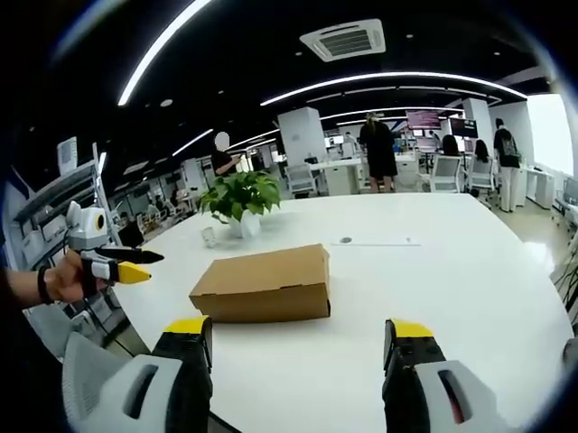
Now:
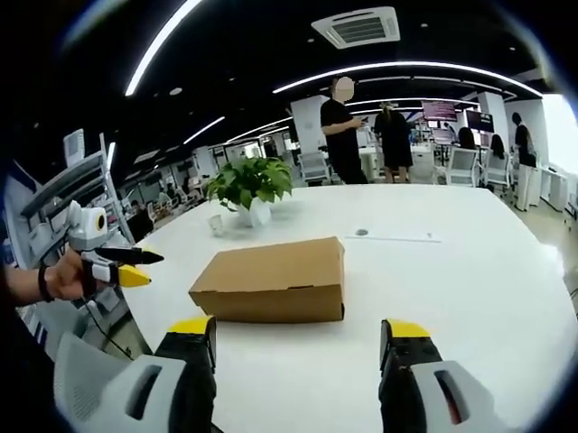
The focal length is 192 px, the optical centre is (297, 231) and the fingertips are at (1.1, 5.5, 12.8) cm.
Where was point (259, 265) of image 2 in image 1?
[253, 270]
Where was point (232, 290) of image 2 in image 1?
[229, 292]
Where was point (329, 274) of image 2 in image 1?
[316, 275]
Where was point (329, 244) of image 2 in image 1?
[314, 250]
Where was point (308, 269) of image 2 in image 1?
[297, 271]
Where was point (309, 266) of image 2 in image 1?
[297, 269]
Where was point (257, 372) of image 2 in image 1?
[252, 367]
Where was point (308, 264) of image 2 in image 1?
[297, 268]
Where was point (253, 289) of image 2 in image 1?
[248, 290]
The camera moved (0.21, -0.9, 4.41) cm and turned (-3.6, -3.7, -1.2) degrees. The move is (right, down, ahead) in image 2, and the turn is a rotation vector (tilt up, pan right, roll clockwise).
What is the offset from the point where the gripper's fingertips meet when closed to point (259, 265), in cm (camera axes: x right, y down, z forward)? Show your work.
Match in image 1: (253, 270)
Lens distortion: small
Without the rotation = (253, 270) rotated by (3.6, 3.7, 1.2) degrees = (266, 256)
Parallax in y = 256 - 265 = -9 px, too small to triangulate
Estimated depth ≈ 36.5 cm
Right of the camera ≈ -7.4 cm
Down from the camera ≈ 6.7 cm
Offset = (right, down, depth) - fingertips = (-7.4, 6.7, 36.5) - (1.1, 5.5, 12.8) = (-8.5, 1.2, 23.7) cm
Between the fingers? no
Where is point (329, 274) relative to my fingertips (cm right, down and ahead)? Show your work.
Match in image 1: (316, 275)
Lens distortion: small
Without the rotation = (316, 275) rotated by (3.6, 3.7, 1.2) degrees = (328, 263)
Parallax in y = 263 - 274 = -11 px
Pixels from centre = 263 - 231 = 32 px
Depth = (focal length · move down - pixels from centre · move ahead) / parallax = (192 · (-0.9) - 32 · 4.41) / (-11) = (-172.8 - 141.12) / (-11) = -313.92 / (-11) = 28.5 cm
Right of the camera ≈ 4.9 cm
Down from the camera ≈ 6.6 cm
Offset = (right, down, depth) - fingertips = (4.9, 6.6, 28.5) - (1.1, 5.5, 12.8) = (3.8, 1.1, 15.7) cm
Between the fingers? no
